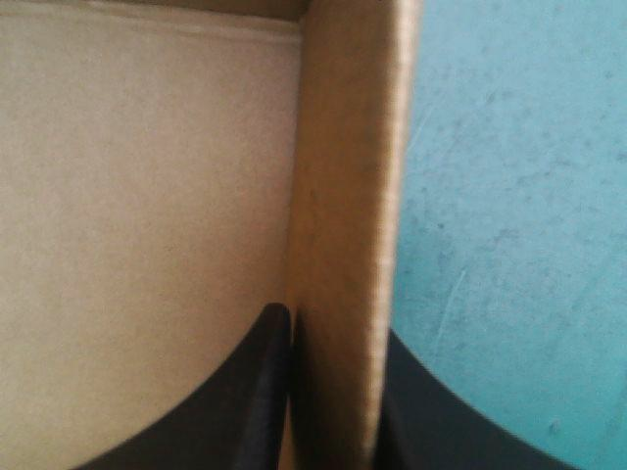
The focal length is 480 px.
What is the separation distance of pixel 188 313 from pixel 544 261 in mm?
127

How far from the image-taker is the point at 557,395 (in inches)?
6.99

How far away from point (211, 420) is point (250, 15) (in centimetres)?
13.2

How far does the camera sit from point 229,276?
0.171 metres

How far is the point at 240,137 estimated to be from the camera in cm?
16.6

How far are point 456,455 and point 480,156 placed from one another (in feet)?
0.407

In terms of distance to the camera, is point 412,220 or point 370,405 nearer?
point 370,405

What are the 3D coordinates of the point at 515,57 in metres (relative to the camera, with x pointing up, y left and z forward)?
(0.052, -0.069, 0.165)

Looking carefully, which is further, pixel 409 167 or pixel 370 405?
pixel 409 167

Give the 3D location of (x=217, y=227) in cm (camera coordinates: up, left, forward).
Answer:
(-0.5, 3.3, 17.0)

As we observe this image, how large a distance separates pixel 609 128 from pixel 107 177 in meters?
0.173

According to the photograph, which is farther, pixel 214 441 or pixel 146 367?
pixel 146 367

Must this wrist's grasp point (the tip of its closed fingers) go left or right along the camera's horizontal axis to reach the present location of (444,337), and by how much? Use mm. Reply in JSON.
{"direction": "right", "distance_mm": 46}

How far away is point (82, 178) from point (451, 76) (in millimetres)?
131

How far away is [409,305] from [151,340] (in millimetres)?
94

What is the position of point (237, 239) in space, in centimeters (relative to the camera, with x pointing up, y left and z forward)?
(-1.0, 2.6, 17.0)

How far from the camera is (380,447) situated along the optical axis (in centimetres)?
7.6

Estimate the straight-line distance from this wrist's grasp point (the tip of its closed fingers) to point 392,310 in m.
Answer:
0.058

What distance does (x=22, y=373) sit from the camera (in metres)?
0.176

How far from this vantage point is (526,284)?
17.3cm

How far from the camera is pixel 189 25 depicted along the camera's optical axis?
0.531ft

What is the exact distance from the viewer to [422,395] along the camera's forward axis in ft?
0.260

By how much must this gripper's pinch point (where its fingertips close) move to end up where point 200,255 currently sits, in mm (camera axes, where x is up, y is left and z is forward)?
(17, 41, 48)

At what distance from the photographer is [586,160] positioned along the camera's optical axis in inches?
6.63

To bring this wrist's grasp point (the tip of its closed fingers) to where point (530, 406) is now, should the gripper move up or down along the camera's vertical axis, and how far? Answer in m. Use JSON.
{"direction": "down", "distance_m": 0.039}
